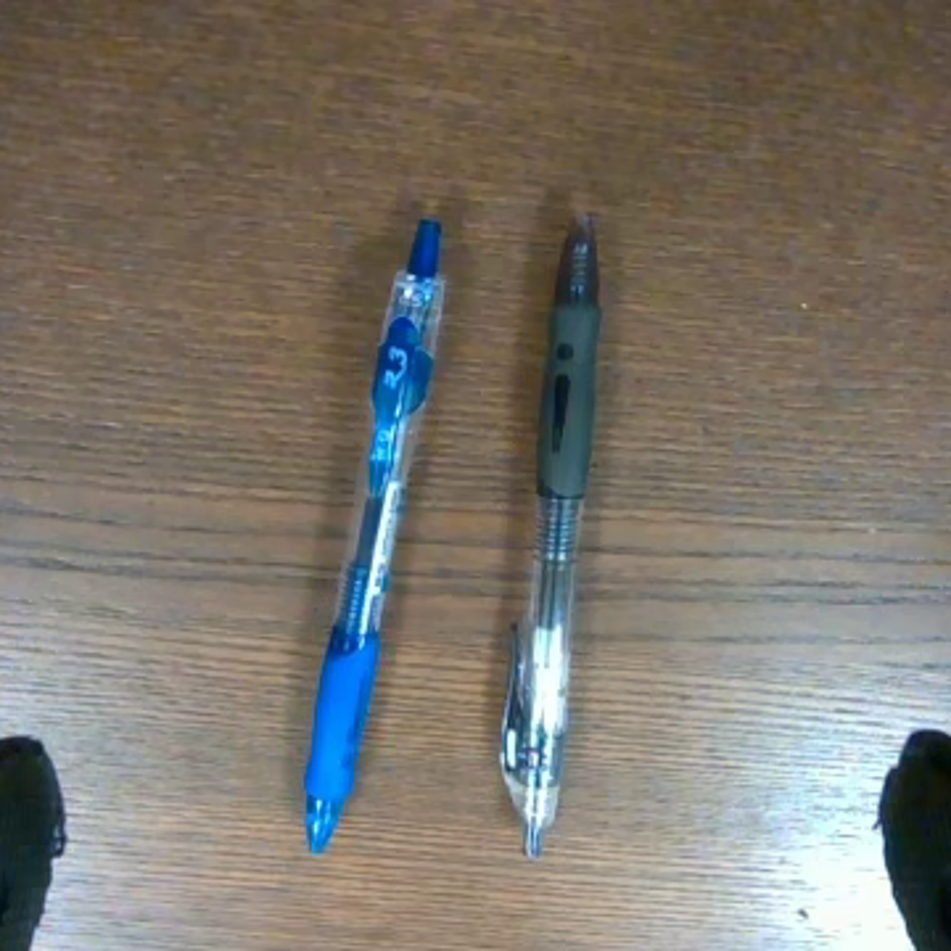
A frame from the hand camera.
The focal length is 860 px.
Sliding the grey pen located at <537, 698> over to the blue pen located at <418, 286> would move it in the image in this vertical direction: up.
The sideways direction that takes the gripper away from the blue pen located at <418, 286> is right.
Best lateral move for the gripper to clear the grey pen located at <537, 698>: left.
